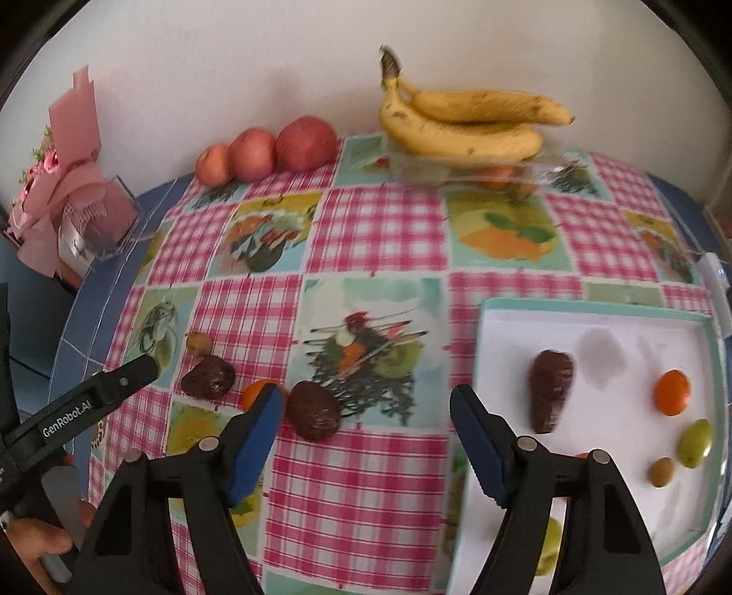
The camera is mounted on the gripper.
Looking through the camera, the avocado at <550, 382> is about 144 millimeters away.
The distance from the camera to the white tray at <594, 320> comes out to 170 millimeters.
Looking through the camera, pixel <226, 471> is about 64 millimeters away.
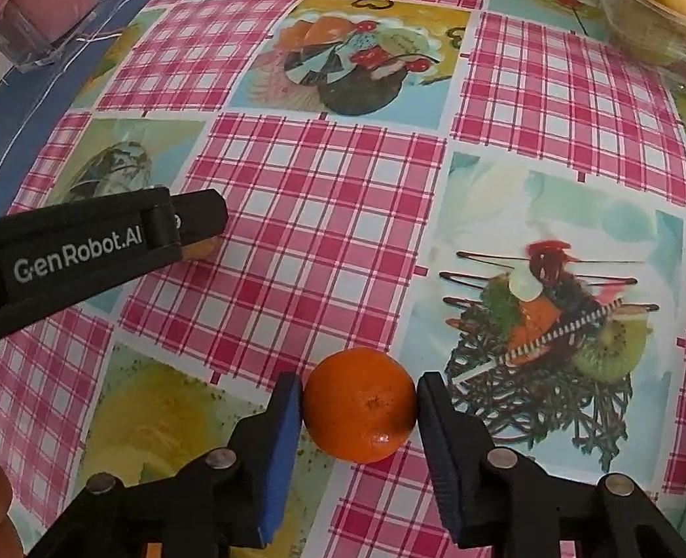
Looking through the camera, the mandarin at <361, 405> is about 109 millimeters away.
The distance from the camera to pixel <677, 180> comes out to 138 millimeters.
Looking through the camera, pixel <290, 215> is about 172 millimeters away.
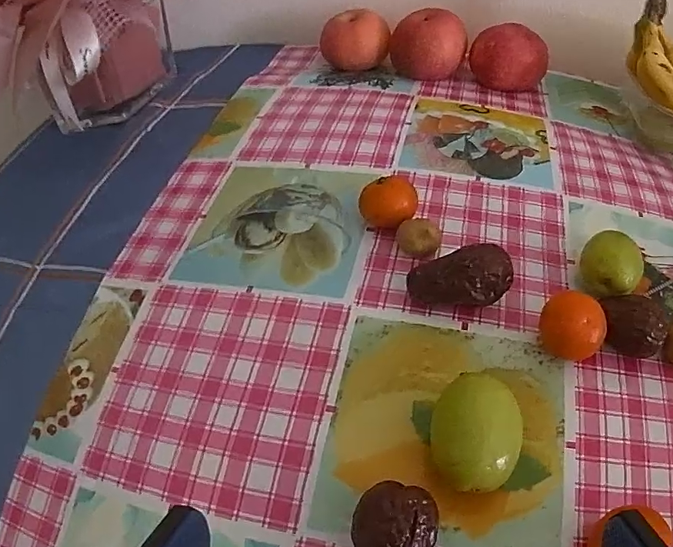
Looking through the camera, the green fruit at <477, 419> is about 176 millimeters away.
The distance from the camera to pixel <401, 378> comes out to 227 millimeters.
Looking through the camera, pixel <451, 6> is about 461 millimeters away.
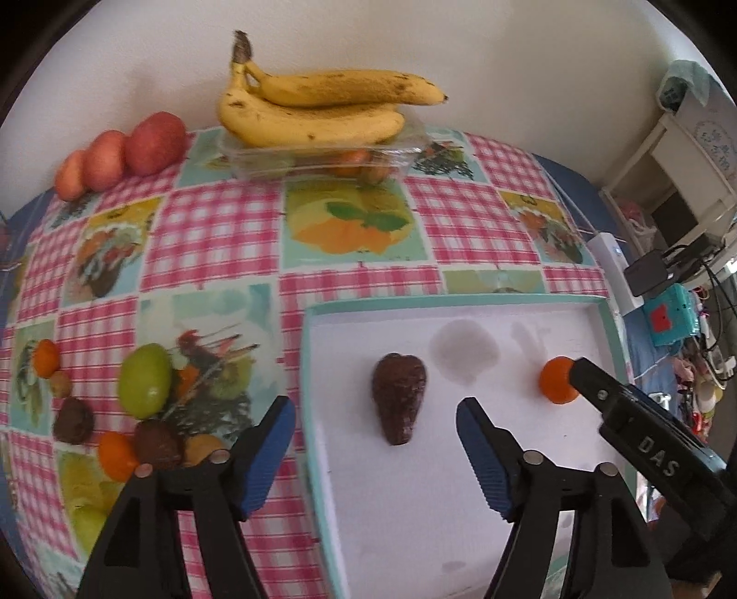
Looking through the camera, the green fruit at <145, 386> is about 129 millimeters away.
The distance from the camera to the tray at <599, 306> comes out to 230 millimeters.
Looking through the camera, the checked tablecloth at <221, 239> is about 199 millimeters away.
